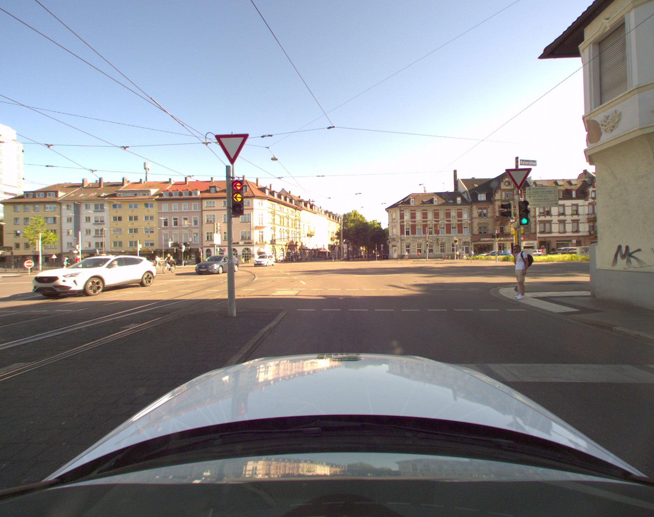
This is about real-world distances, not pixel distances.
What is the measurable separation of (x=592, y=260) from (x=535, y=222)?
200 feet

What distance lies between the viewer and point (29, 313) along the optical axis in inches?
286

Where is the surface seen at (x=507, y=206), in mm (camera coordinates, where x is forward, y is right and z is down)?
(8877, 6152, -1735)

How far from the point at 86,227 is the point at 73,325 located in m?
72.2

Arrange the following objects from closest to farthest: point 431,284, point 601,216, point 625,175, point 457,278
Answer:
point 625,175, point 601,216, point 431,284, point 457,278

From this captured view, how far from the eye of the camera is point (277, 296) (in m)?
9.08

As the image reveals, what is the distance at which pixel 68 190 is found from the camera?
64063 millimetres

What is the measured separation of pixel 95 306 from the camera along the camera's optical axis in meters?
8.12

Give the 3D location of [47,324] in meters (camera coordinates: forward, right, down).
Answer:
(5.99, -6.00, 1.40)

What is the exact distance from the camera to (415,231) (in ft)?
186

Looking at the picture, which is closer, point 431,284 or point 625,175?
point 625,175

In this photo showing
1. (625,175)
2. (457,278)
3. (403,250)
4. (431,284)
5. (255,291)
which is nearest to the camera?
(625,175)

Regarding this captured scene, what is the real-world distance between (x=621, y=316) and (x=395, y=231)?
53.6m

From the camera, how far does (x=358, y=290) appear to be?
10425 mm

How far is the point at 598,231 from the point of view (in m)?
7.24

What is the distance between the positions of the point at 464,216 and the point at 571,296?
54.4 m

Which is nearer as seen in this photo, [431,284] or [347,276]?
[431,284]

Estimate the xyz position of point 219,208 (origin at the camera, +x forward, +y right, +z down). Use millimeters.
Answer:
(58754, -23177, -10799)

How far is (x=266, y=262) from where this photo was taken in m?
33.0

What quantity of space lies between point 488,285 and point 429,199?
169 feet

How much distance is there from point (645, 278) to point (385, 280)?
29.5 feet

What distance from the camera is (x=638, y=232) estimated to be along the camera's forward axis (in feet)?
20.5

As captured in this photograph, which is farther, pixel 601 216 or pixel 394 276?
pixel 394 276
